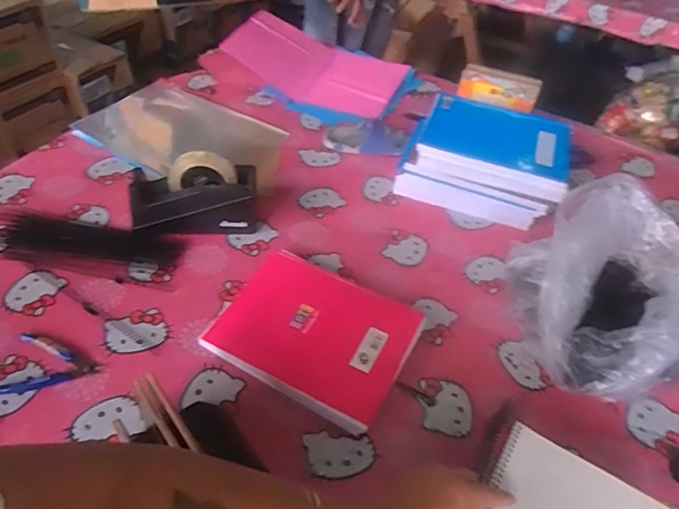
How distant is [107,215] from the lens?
89.7cm

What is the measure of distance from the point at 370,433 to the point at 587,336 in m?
0.34

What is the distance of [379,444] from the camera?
25.86 inches

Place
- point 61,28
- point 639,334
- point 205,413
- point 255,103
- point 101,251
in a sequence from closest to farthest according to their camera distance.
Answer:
point 205,413 < point 639,334 < point 101,251 < point 255,103 < point 61,28

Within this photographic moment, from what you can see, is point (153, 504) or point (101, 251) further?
point (101, 251)

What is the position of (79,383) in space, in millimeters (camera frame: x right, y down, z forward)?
(-338, 168, 666)

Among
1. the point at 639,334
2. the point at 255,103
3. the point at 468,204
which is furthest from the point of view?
the point at 255,103

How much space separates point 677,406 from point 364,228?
53.0 cm

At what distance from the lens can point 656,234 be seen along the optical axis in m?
0.82

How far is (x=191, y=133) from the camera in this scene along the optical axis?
45.94 inches

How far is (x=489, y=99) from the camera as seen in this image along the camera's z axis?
121.4cm

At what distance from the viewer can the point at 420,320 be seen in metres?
0.78

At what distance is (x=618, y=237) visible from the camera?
84.2 centimetres

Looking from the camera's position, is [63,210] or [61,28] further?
[61,28]

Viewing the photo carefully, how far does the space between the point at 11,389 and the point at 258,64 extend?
105.9 cm

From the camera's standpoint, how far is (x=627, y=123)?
2.31m

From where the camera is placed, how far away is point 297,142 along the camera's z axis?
1132mm

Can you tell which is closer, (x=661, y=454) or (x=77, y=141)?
(x=661, y=454)

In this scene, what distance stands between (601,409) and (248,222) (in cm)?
59.2

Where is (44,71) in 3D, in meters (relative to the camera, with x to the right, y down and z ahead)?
(-1.188, -0.738, 2.065)

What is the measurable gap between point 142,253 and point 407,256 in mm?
440

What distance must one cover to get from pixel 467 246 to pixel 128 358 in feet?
1.92

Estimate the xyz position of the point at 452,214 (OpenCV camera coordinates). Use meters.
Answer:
(0.210, -0.075, 0.993)
